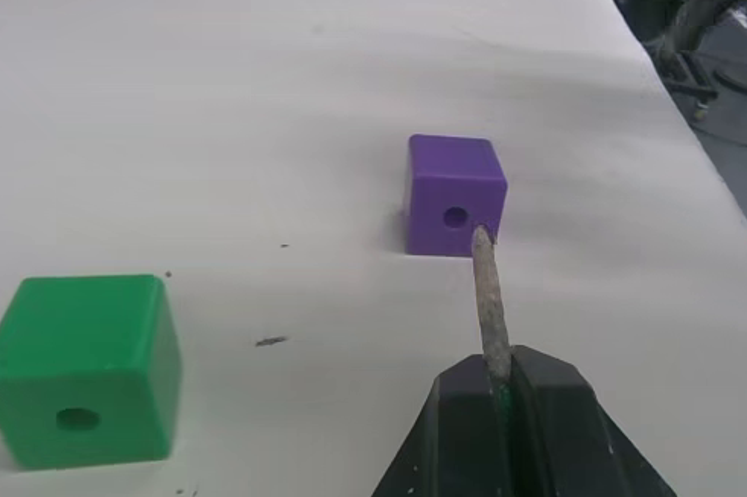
To set a cup down right next to the green block at [76, 368], which side of the image should it go on, right or left?
Left.
From the camera's view, is it untrue that the green block at [76, 368] is not to the left of the purple block at [457, 198]?
Yes.
Applying a synthetic depth-of-field filter focused right near the lens, which would lose more detail, the green block at [76, 368] or the purple block at [457, 198]?
The purple block.
